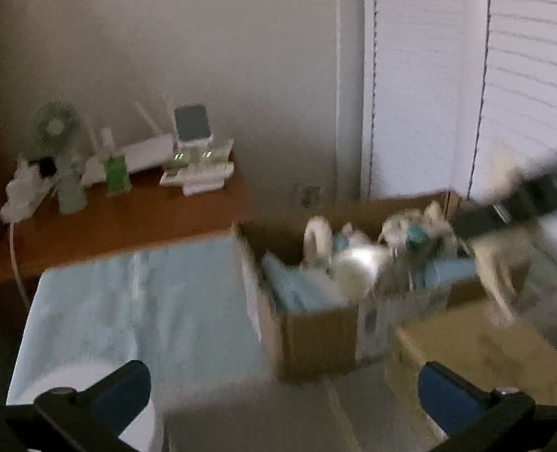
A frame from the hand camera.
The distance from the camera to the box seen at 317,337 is 0.266 meters.
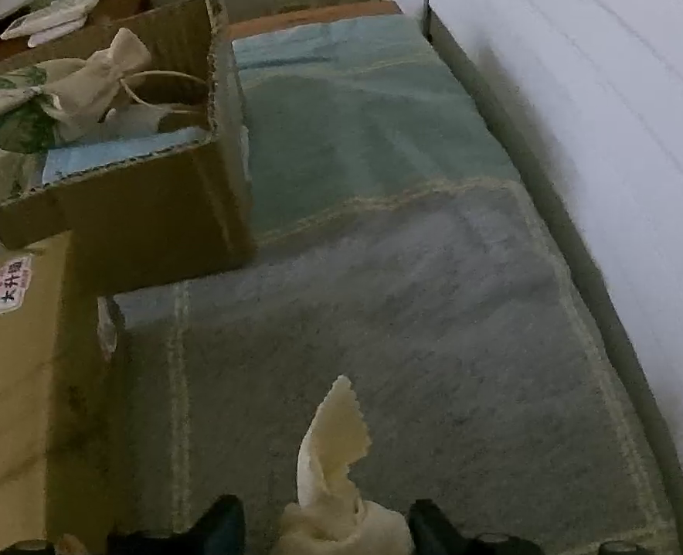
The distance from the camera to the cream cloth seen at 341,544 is 0.119 meters.
